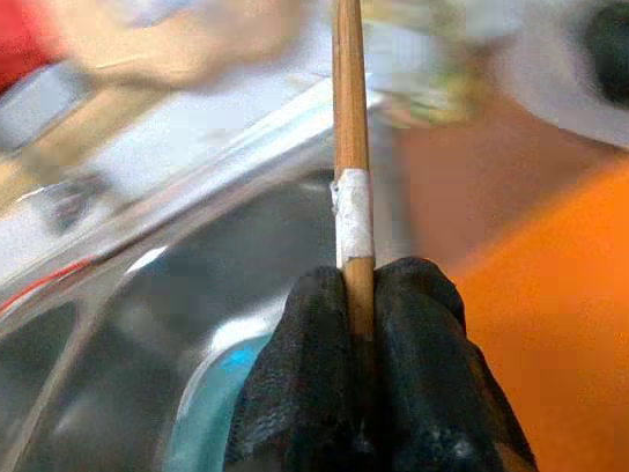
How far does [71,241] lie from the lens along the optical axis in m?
0.671

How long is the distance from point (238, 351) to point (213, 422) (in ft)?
0.222

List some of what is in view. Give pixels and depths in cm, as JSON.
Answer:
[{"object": "chopstick", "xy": [350, 101], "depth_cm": 12.0}]

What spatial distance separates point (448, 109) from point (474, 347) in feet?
1.054

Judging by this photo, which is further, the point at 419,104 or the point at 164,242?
the point at 164,242

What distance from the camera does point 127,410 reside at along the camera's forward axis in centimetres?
49.8

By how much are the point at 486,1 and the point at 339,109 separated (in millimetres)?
334

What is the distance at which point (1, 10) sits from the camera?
0.487 metres

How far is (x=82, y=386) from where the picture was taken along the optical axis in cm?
47.5

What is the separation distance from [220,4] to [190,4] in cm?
3.0

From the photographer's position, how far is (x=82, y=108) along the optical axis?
1.843 ft

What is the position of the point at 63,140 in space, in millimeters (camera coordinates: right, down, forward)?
(-316, -120, 584)

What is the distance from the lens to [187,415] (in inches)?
17.00

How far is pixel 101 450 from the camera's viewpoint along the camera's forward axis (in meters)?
0.460

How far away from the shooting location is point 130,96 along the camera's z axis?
1.767 feet

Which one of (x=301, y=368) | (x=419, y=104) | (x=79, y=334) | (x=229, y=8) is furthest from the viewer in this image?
(x=79, y=334)

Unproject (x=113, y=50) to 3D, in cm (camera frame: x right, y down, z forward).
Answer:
(-21.2, -19.6, 48.9)

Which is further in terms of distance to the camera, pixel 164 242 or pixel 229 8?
pixel 164 242
